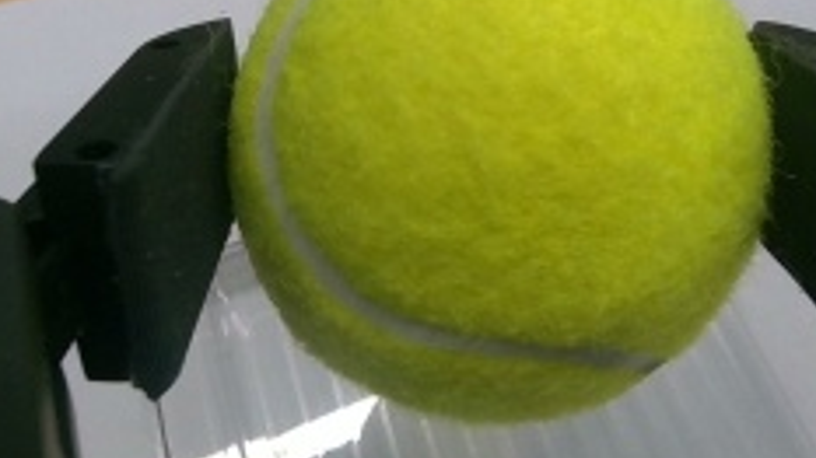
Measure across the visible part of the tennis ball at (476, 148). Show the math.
Physical size: about 6.7 cm
Edge pixels: (232, 148), (768, 148)
Size in pixels = 768 - 232 = 536 px
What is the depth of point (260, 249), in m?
0.095
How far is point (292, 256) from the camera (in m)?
0.091
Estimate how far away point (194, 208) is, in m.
0.092
